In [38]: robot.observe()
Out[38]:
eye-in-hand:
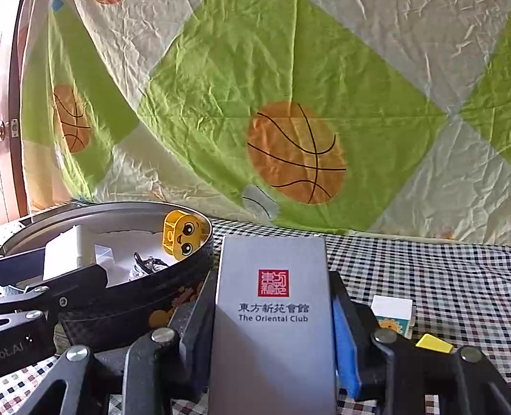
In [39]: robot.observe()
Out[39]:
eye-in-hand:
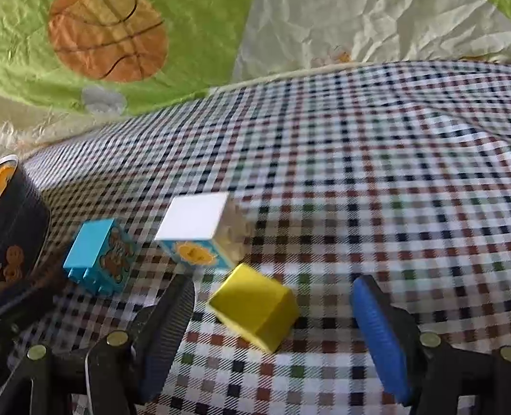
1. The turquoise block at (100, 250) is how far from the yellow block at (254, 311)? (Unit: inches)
~4.2 inches
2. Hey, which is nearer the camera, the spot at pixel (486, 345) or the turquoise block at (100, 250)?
The spot at pixel (486, 345), it seems.
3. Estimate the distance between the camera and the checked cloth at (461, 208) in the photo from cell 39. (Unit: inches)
Close to 5.9 inches.
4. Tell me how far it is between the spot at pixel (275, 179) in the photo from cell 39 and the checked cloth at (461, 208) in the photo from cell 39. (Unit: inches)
Close to 5.0 inches.
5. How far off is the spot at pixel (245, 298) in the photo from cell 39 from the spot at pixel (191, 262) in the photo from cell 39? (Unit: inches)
Around 2.3 inches.
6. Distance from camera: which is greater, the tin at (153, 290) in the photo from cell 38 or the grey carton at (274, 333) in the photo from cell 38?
The tin is further away.
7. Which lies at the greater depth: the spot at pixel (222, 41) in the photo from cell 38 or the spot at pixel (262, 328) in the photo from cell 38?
The spot at pixel (222, 41) in the photo from cell 38 is the farther one.
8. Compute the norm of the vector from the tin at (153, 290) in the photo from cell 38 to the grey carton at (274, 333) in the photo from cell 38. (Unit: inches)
Approximately 6.4 inches.
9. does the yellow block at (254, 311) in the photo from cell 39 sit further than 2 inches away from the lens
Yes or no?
Yes.
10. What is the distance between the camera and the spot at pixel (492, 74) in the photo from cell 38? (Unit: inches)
Maybe 11.8 inches.
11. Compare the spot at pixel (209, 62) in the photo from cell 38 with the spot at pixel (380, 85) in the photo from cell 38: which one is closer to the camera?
the spot at pixel (380, 85) in the photo from cell 38
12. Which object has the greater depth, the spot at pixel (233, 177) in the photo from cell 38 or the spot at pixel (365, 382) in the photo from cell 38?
The spot at pixel (233, 177) in the photo from cell 38 is deeper.
